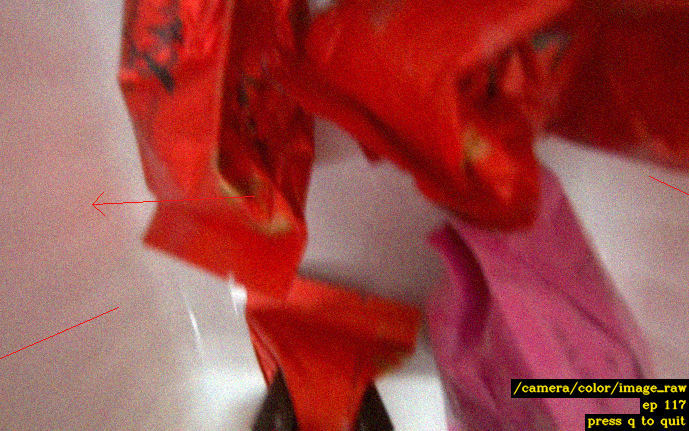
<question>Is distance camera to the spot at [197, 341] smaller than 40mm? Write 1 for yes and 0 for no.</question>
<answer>0</answer>
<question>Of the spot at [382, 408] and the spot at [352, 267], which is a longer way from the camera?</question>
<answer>That would be the spot at [352, 267].</answer>
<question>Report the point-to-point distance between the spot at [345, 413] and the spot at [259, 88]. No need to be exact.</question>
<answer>Best guess: 71mm.</answer>
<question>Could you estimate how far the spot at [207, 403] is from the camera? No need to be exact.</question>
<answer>Looks like 111mm.</answer>
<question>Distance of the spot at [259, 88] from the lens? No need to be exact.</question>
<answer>The camera is 62mm from the spot at [259, 88].</answer>
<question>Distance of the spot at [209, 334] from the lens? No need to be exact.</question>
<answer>102mm.</answer>
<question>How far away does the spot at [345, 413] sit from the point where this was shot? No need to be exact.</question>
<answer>Looks like 67mm.</answer>
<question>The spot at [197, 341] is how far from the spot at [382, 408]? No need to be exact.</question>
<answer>Just about 70mm.</answer>
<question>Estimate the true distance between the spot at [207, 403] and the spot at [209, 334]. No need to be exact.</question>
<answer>About 30mm, straight-line.</answer>
